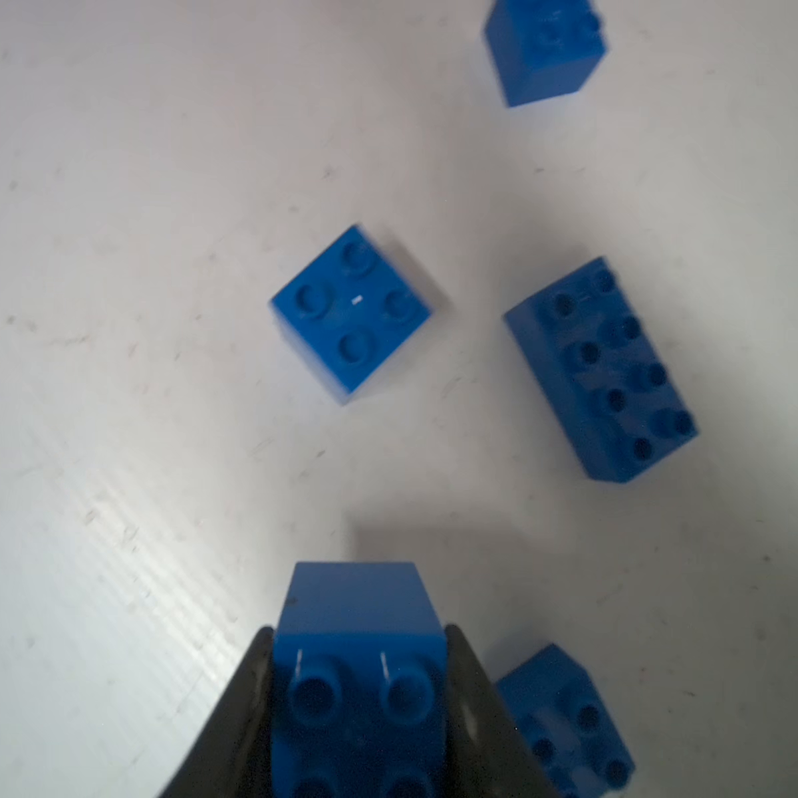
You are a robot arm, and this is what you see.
### Do you know how wide the blue cube is?
Roughly 3.2 centimetres

### The blue cube at (x=350, y=312) to the long blue brick at (x=601, y=370), how far?
Roughly 8.6 centimetres

### Along the viewing direction, how far away is the blue lego brick at (x=356, y=616)?
Roughly 8.7 centimetres

### Distance from camera: which is greater, the long blue brick at (x=601, y=370) or the blue cube?
The long blue brick

